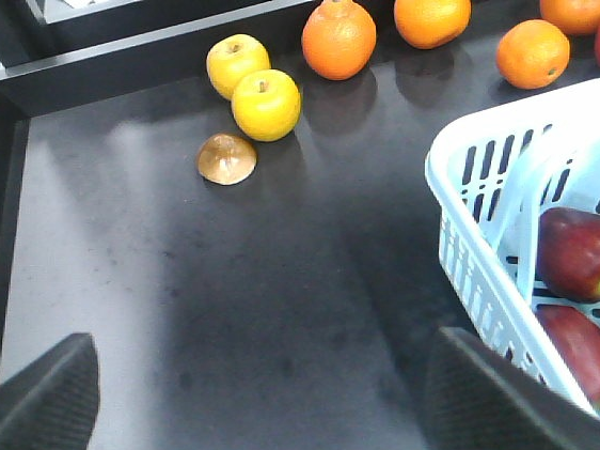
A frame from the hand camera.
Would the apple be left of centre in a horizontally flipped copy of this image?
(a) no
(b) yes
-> b
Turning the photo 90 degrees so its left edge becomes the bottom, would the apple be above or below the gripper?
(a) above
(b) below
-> a
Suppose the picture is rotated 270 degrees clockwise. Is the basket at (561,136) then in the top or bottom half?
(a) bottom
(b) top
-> b
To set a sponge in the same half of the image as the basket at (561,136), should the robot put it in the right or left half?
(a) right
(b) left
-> a
